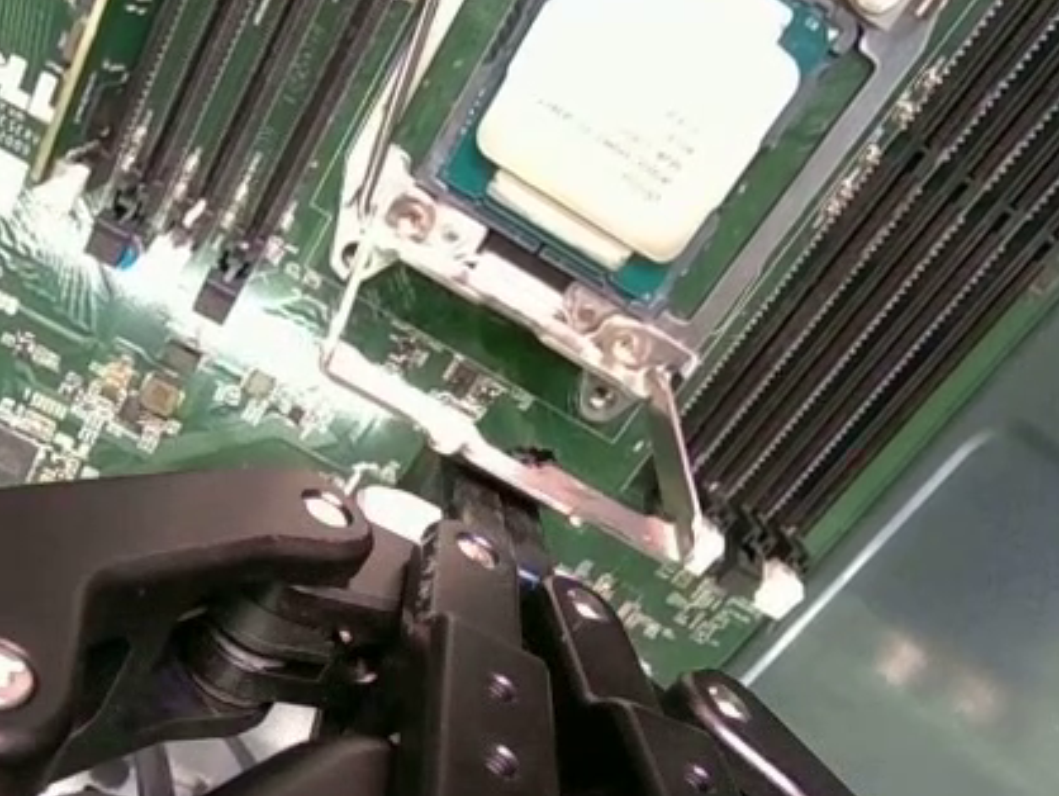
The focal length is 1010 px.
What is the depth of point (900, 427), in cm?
19.9
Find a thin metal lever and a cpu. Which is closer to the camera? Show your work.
Thin metal lever: pixel (677, 462), depth ≈ 19.4 cm
Cpu: pixel (667, 95), depth ≈ 16.5 cm
Compare the depths: 16.5 < 19.4
Answer: cpu
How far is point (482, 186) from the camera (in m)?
0.175
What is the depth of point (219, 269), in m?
0.175
